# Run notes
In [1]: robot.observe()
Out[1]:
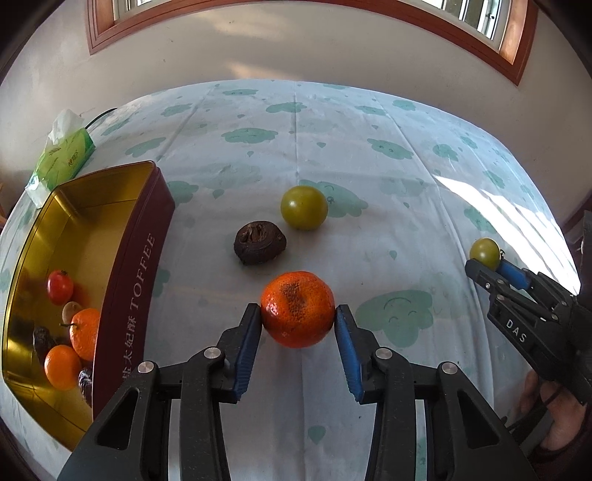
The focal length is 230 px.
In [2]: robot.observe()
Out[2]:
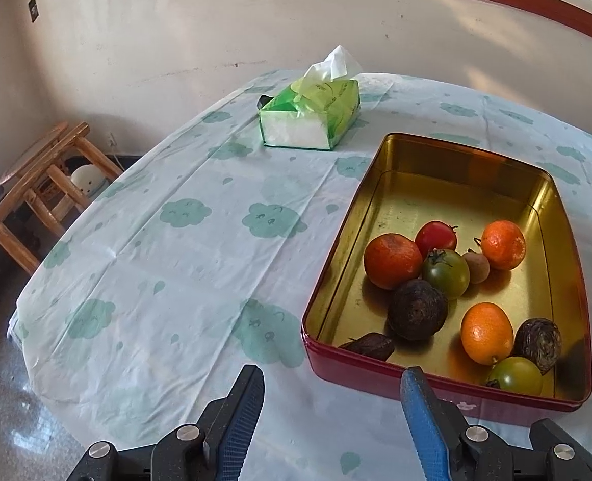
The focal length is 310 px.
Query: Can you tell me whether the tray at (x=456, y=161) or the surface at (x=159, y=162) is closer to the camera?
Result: The tray at (x=456, y=161).
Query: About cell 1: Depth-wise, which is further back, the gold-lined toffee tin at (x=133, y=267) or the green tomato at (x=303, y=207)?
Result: The green tomato.
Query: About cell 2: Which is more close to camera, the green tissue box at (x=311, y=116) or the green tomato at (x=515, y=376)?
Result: The green tomato.
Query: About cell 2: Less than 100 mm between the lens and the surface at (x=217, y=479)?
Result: Yes.
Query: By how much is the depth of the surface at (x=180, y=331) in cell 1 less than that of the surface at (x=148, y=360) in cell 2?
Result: 73 mm.
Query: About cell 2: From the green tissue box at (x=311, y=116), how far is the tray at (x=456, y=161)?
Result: 170 mm.
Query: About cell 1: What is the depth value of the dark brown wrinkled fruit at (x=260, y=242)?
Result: 156 mm.
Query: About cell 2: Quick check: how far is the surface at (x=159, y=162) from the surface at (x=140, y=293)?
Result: 245 mm.
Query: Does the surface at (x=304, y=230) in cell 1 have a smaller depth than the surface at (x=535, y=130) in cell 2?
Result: Yes.
